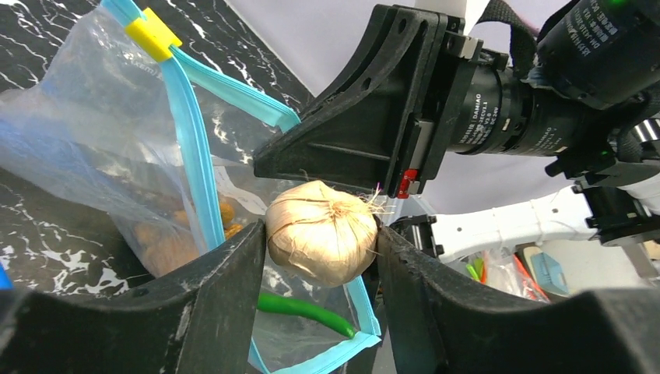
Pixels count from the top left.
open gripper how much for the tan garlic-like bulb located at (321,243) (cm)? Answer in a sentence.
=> The width of the tan garlic-like bulb located at (321,243) is 5.0 centimetres.
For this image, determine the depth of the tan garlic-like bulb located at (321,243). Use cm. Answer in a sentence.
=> The tan garlic-like bulb located at (321,243) appears at a camera distance of 13.1 centimetres.
